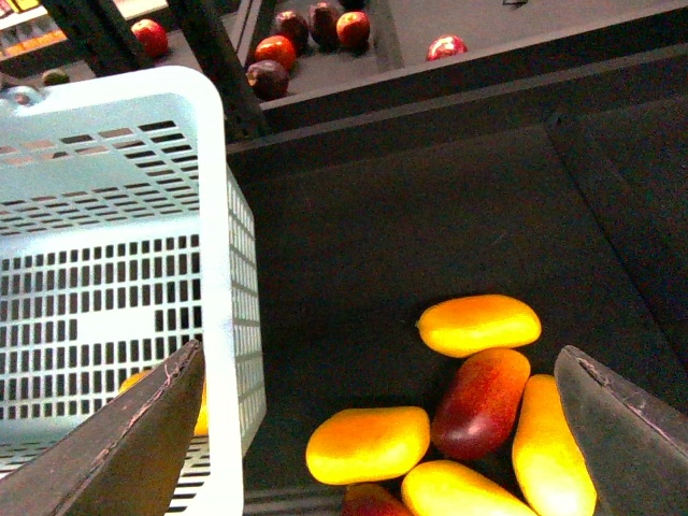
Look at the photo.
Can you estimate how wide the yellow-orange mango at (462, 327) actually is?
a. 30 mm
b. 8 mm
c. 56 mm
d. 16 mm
c. 56 mm

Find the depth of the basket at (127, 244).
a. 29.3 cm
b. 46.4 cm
b. 46.4 cm

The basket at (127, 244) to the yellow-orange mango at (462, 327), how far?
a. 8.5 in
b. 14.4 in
b. 14.4 in

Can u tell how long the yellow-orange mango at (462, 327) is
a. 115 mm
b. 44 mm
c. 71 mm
a. 115 mm

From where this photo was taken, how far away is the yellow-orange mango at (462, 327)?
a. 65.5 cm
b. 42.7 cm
b. 42.7 cm

